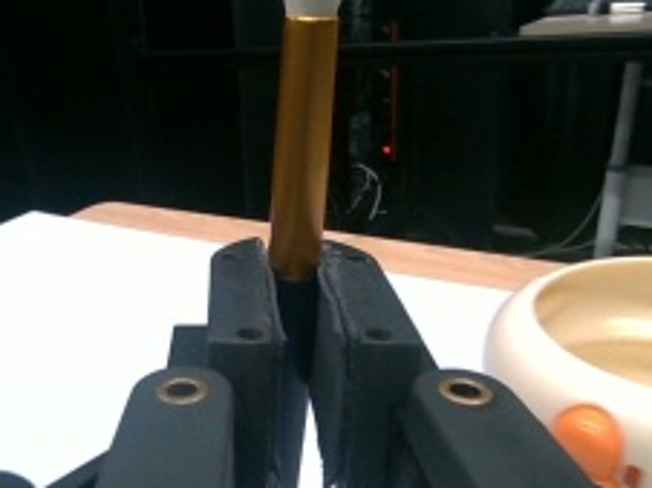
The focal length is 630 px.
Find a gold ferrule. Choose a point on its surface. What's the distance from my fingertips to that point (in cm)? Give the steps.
Where the fingertips would meet: pixel (287, 316), depth: about 11.2 cm
Gold ferrule: pixel (310, 33), depth: about 8.8 cm
Forward = object depth - fingertip depth = 8.8 - 11.2 = -2.4 cm
Right of the fingertips: about 0.1 cm
Down from the fingertips: about -4.1 cm
Distance = sqrt(forward^2 + right^2 + down^2) = sqrt((-2.4)^2 + 0.1^2 + (-4.1)^2) = 4.8 cm
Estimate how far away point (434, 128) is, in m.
1.811
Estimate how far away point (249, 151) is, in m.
1.524
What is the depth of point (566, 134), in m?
1.628
